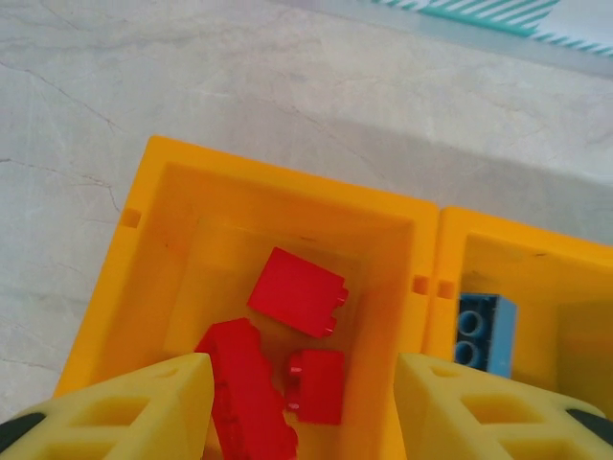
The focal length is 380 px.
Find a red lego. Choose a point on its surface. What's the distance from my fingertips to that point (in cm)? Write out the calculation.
Where the fingertips would meet: pixel (304, 373), depth ≈ 9.3 cm
Red lego: pixel (297, 291), depth ≈ 18.1 cm
Ahead = object depth - fingertip depth = 18.1 - 9.3 = 8.8 cm
Right of the fingertips ≈ -0.3 cm
Down from the fingertips ≈ -0.6 cm
Distance = √(ahead² + right² + down²) = √(8.8² + (-0.3)² + (-0.6)²) = 8.8 cm
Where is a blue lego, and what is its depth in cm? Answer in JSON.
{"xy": [486, 315], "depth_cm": 18.9}
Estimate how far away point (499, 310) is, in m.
0.18
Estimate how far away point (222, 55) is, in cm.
25.2
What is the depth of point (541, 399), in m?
0.07
